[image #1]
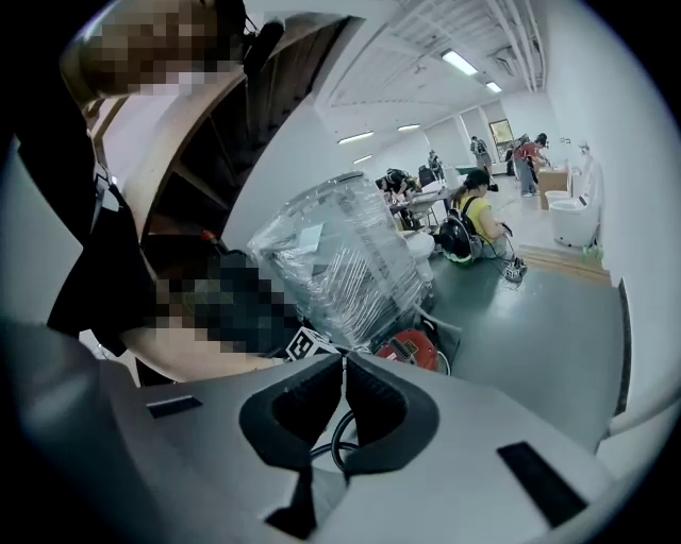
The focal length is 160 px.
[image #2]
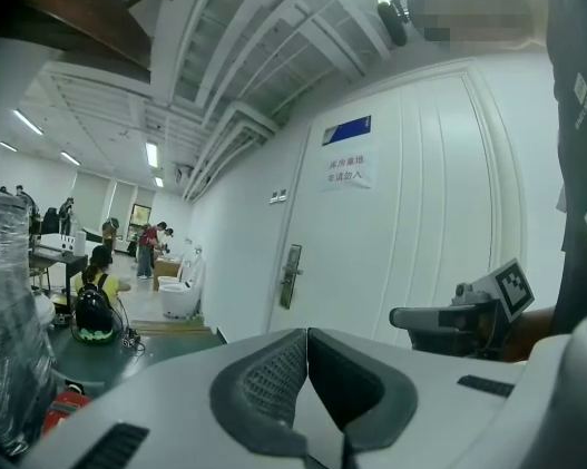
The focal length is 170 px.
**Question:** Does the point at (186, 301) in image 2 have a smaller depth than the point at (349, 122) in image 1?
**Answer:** Yes.

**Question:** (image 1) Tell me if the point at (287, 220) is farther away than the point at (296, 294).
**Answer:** No.

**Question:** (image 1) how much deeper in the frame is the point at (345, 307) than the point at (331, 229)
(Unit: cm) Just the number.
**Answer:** 11

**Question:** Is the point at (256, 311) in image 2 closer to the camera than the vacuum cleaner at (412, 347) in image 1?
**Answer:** No.

